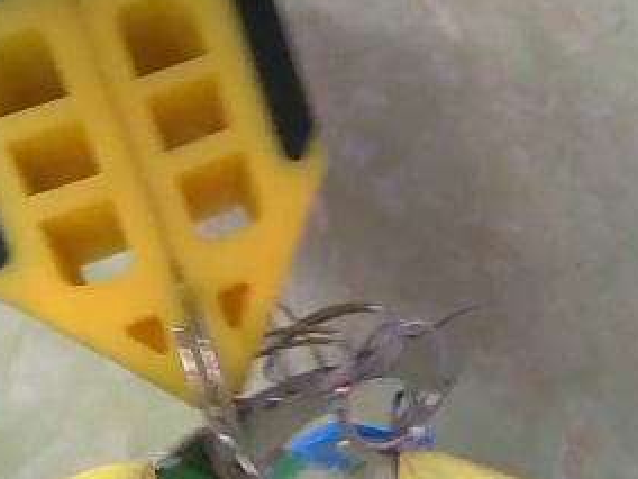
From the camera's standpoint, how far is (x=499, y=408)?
0.335 meters

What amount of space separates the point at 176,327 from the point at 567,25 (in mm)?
355

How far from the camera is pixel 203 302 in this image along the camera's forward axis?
0.121m

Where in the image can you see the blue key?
(329, 435)

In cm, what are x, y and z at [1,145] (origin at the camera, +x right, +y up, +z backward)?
(-4.2, 1.2, -11.2)

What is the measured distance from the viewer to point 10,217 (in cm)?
11.4

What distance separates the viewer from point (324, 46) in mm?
398

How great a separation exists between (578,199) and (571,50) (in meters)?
0.082

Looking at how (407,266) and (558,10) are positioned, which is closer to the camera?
(407,266)

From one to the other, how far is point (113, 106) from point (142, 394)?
217 millimetres

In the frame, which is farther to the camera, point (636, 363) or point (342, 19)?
point (342, 19)

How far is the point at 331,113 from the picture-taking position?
38.2 cm

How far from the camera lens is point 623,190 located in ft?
1.271

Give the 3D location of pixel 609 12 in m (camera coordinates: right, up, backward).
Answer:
(0.144, 0.113, -0.433)

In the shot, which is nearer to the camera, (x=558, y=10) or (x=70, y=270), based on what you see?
(x=70, y=270)

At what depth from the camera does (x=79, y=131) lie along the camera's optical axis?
11.5 cm

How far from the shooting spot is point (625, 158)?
15.55 inches
